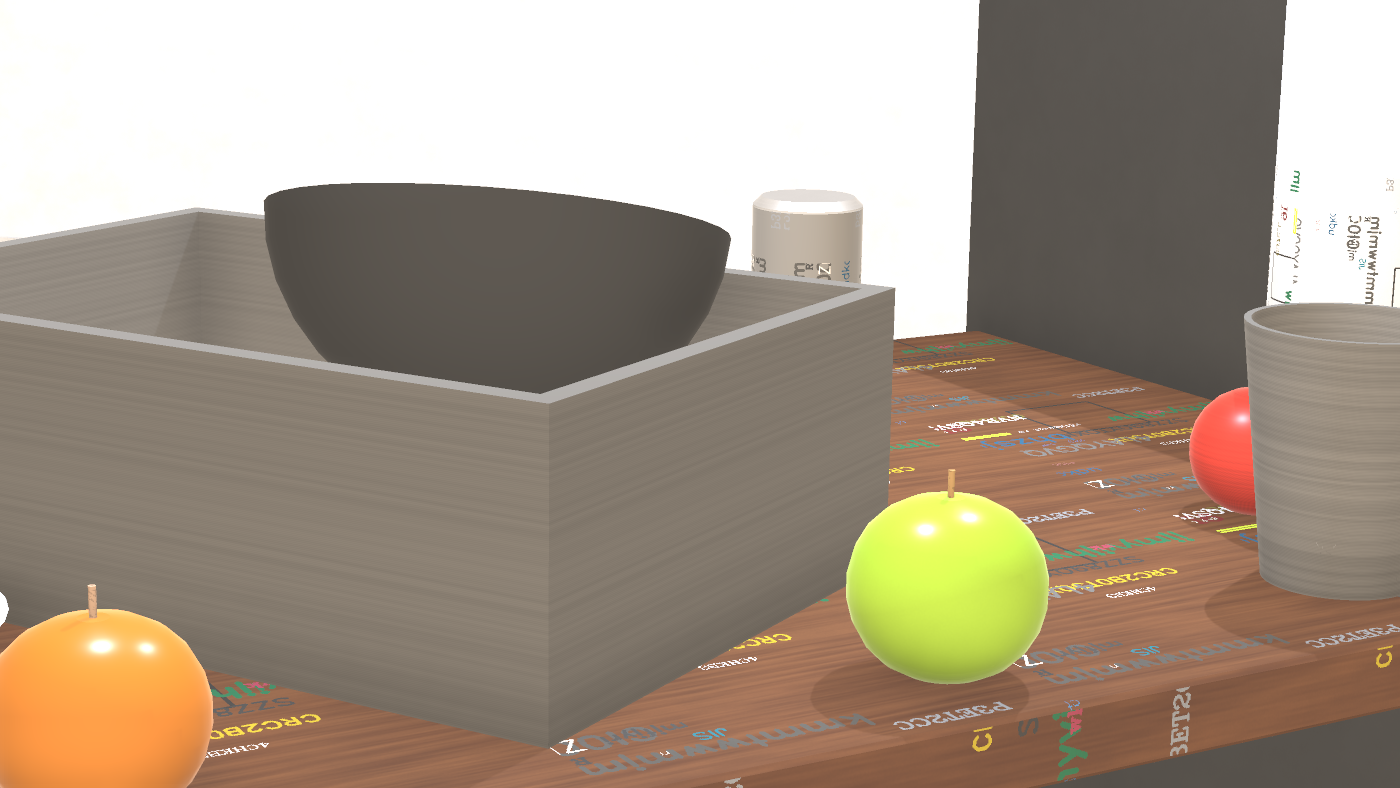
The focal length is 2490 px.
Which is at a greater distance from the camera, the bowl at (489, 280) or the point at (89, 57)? point at (89, 57)
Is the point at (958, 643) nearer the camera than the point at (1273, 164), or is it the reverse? point at (958, 643)
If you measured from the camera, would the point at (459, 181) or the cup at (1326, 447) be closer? cup at (1326, 447)
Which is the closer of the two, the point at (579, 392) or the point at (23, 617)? point at (579, 392)
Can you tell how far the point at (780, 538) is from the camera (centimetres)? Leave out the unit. 97.5
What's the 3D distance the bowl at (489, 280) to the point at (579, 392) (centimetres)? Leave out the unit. 10.6
